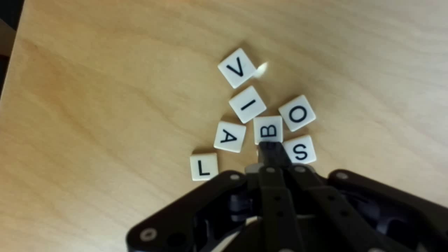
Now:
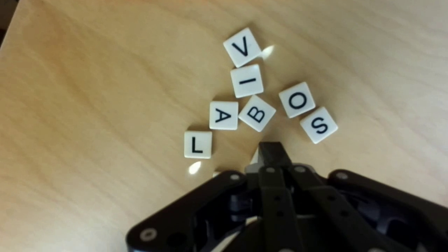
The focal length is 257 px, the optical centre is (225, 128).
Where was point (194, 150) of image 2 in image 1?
[201, 173]
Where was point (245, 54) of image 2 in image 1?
[241, 75]
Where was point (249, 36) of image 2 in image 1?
[242, 57]
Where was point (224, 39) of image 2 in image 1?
[219, 61]
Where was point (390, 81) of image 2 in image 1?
[389, 83]
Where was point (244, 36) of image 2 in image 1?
[238, 57]
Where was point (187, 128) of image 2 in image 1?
[192, 153]
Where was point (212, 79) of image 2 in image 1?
[210, 101]
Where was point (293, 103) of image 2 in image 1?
[294, 117]
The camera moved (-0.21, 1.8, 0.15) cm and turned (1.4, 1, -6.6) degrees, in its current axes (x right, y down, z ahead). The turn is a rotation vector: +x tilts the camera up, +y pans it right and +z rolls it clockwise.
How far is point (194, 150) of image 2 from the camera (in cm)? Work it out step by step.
Same point in image 1: (201, 173)
Lens distortion: small
Without the rotation = (201, 173) rotated by (-1.4, -1, 6.6) degrees = (191, 176)
Parallax in y = 176 - 150 = 26 px
Pixels from centre = 176 - 128 = 48 px
Depth = (focal length * move down - pixels from centre * move ahead) / parallax = (257 * 1.8 - 48 * 0.15) / 26 = (462.6 - 7.2) / 26 = 455.4 / 26 = 17.5 cm
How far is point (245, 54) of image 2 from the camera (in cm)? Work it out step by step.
Same point in image 1: (241, 75)
Lens distortion: small
Without the rotation = (241, 75) rotated by (-1.4, -1, 6.6) degrees = (242, 83)
Parallax in y = 83 - 54 = 29 px
Pixels from centre = 83 - 128 = -45 px
Depth = (focal length * move down - pixels from centre * move ahead) / parallax = (257 * 1.8 - (-45) * 0.15) / 29 = (462.6 - (-6.75)) / 29 = 469.35 / 29 = 16.2 cm
